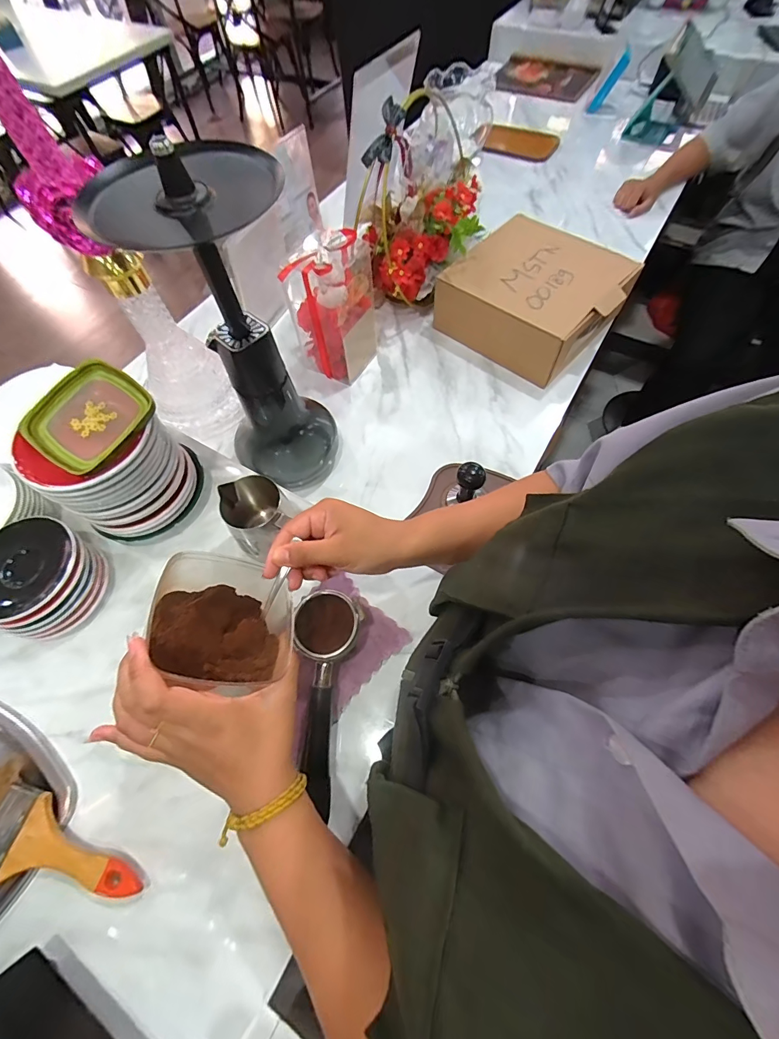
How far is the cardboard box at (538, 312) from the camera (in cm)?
74.0
